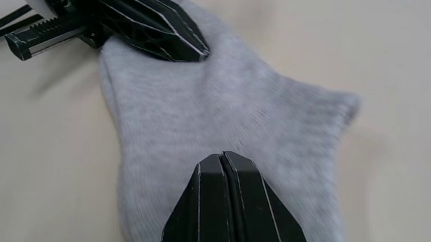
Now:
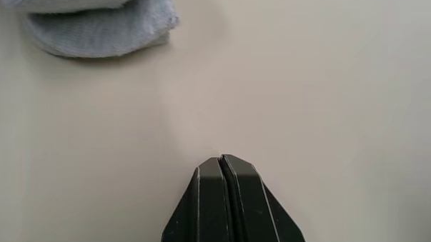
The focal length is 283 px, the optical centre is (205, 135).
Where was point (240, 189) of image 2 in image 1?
on the gripper
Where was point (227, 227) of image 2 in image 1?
on the gripper
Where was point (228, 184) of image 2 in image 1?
on the gripper
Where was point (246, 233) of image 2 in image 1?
on the gripper
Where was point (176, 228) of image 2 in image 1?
on the gripper
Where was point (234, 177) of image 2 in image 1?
on the gripper
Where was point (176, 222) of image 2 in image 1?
on the gripper
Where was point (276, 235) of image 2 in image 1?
on the gripper
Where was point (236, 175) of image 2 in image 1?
on the gripper
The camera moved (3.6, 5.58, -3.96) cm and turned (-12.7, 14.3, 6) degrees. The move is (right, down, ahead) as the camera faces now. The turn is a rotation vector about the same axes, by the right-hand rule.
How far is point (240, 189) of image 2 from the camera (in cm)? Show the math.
Same point in image 1: it moves with the camera, so can't triangulate
Estimated depth ≈ 6.9 cm
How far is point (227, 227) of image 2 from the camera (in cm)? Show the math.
Same point in image 1: it moves with the camera, so can't triangulate
Estimated depth ≈ 6.2 cm
